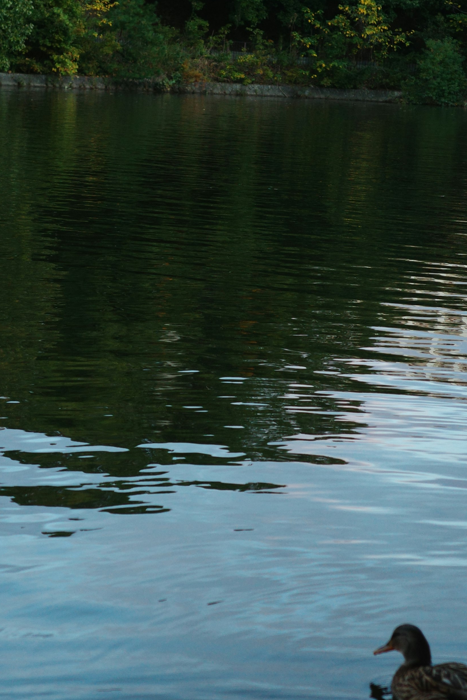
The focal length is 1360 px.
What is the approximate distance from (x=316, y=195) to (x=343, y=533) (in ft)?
49.3

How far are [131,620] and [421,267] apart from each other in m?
10.2

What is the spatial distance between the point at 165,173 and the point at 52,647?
18470 mm

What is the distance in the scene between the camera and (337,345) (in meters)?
10.8

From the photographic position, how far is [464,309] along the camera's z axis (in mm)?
12629

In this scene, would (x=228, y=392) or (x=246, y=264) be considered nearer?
(x=228, y=392)

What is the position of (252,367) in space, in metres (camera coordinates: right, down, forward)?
(0.14, 0.12, 9.80)

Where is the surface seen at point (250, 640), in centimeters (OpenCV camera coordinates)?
(6, 109, 517)

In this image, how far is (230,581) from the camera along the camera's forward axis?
578 cm

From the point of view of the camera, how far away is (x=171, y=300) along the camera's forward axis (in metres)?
12.0

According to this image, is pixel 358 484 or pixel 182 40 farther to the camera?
pixel 182 40

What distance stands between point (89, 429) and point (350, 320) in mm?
4181

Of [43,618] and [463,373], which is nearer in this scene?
[43,618]

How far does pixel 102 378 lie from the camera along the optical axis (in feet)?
30.3

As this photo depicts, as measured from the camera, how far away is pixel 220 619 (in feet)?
17.6

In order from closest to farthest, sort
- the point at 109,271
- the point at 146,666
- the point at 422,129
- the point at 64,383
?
the point at 146,666
the point at 64,383
the point at 109,271
the point at 422,129

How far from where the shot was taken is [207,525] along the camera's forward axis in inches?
256

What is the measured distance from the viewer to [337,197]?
69.5 feet

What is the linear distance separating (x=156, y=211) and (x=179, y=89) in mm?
39975

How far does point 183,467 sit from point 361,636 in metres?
2.32

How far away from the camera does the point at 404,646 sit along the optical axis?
4.72 metres

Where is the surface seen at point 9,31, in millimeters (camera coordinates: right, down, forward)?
(-7575, -10791, 45453)

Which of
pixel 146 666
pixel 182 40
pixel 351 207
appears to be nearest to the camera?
pixel 146 666
